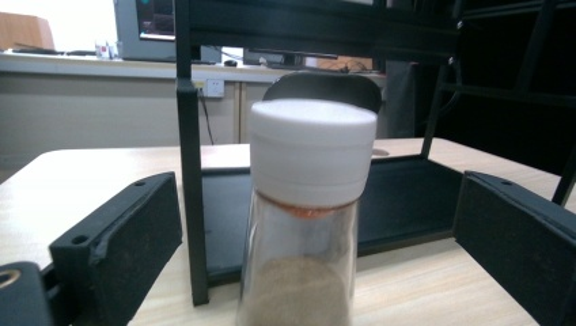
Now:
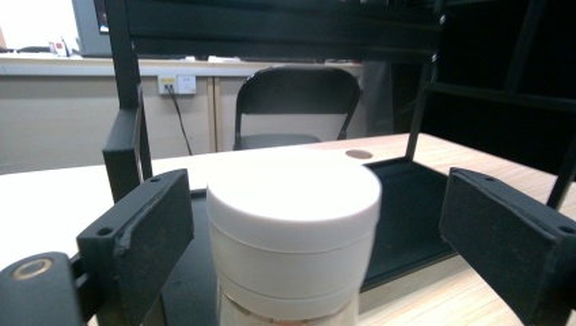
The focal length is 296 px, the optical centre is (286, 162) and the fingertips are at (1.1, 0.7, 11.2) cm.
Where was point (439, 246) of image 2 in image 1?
[442, 223]
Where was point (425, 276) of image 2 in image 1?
[428, 248]
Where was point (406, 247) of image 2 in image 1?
[412, 222]
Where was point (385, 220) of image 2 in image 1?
[396, 202]
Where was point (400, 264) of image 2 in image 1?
[404, 232]
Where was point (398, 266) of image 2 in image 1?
[403, 233]
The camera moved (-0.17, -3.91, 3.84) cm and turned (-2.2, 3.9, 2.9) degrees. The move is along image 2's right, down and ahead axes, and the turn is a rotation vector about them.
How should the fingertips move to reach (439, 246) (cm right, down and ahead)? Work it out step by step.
Same point in image 1: (442, 223)
Lens distortion: small
Corrected for the turn = (442, 223) rotated by (2.2, -3.9, -2.9) degrees = (419, 202)
Shift in y = 202 − 246 = -44 px
Pixels from centre = 202 − 162 = 40 px
Depth = (focal length × move down − pixels from centre × move ahead) / shift = (296 × (-3.91) − 40 × 3.84) / (-44) = (-1157.36 − 153.6) / (-44) = -1310.96 / (-44) = 29.8 cm
Right of the camera = (x − centre x) × depth / focal length = (439 − 286) × 29.8 / 296 = 15.4 cm
Down from the camera = (y − centre y) × depth / focal length = (246 − 162) × 29.8 / 296 = 8.5 cm
From the fingertips = (right, down, depth) − fingertips = (15.4, 8.5, 29.8) − (1.1, 0.7, 11.2) = (14.3, 7.8, 18.6) cm
Between the fingers? no
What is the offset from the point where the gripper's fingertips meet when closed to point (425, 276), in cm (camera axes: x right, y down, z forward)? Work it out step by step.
Same point in image 1: (428, 248)
Lens distortion: small
Corrected for the turn = (428, 248) rotated by (2.2, -3.9, -2.9) degrees = (406, 227)
Shift in y = 227 − 276 = -49 px
Pixels from centre = 227 − 162 = 65 px
Depth = (focal length × move down − pixels from centre × move ahead) / shift = (296 × (-3.91) − 65 × 3.84) / (-49) = (-1157.36 − 249.6) / (-49) = -1406.96 / (-49) = 28.7 cm
Right of the camera ≈ 13.7 cm
Down from the camera ≈ 11.2 cm
From the fingertips = (right, down, depth) − fingertips = (13.7, 11.2, 28.7) − (1.1, 0.7, 11.2) = (12.6, 10.5, 17.5) cm
Between the fingers? no
